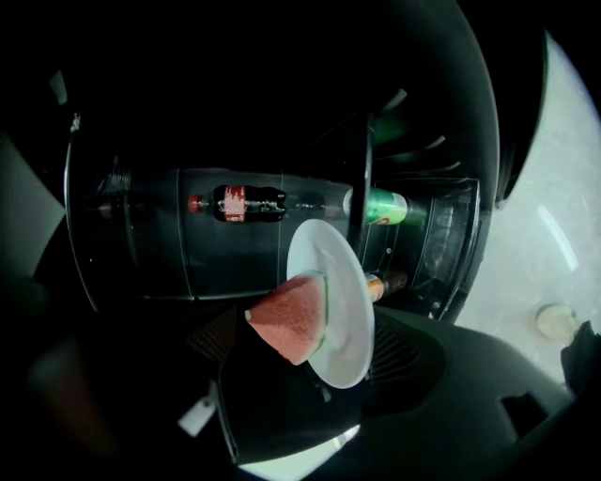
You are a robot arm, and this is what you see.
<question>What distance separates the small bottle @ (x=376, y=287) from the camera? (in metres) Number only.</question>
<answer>0.270</answer>
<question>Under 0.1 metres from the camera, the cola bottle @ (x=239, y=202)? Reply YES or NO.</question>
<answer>NO.</answer>
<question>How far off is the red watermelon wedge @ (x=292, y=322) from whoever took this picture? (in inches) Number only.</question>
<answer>4.2</answer>
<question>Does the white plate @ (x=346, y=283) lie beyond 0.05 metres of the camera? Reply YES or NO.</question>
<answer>YES.</answer>
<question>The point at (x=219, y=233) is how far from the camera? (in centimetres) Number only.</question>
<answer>25.8</answer>
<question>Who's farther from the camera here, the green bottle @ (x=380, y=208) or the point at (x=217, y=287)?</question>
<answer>point at (x=217, y=287)</answer>
